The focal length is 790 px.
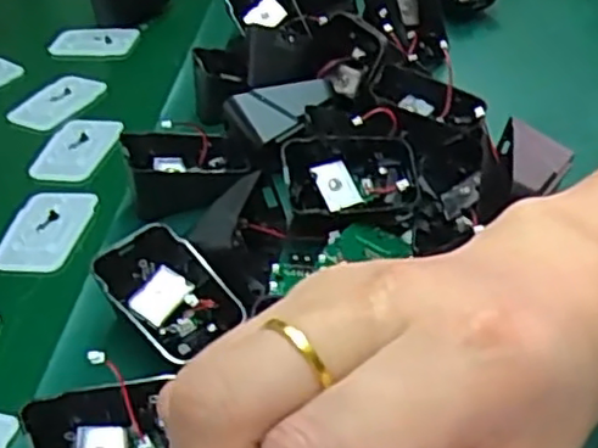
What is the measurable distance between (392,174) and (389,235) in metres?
0.039

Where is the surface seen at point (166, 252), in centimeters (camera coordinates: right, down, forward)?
(-6.3, 1.4, 37.0)

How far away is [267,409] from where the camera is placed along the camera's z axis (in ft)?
0.457

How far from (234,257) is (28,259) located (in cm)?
13.9

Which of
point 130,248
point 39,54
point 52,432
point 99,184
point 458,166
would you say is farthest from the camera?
point 39,54

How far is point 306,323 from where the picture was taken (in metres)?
0.148

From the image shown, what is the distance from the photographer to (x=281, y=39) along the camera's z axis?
1.569 feet

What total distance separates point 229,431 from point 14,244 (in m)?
0.341

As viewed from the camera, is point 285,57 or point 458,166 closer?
point 458,166

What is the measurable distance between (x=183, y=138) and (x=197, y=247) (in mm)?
104

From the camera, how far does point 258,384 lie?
0.140m

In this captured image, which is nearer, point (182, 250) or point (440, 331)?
point (440, 331)

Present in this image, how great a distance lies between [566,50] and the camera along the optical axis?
1.949 feet

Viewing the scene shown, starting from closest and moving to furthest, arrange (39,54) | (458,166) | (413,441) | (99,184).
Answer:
(413,441) → (458,166) → (99,184) → (39,54)

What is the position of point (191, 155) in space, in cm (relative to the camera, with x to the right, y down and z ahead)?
(-6.2, -4.0, 45.7)

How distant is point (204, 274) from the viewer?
36.7cm

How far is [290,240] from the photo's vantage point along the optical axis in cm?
41.4

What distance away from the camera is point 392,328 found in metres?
0.147

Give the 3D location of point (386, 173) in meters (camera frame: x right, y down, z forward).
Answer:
(0.047, -0.027, 0.426)

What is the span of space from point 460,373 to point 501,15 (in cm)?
53.4

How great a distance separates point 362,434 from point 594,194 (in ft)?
0.455

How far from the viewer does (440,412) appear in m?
0.137

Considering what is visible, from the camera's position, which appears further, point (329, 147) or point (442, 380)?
point (329, 147)
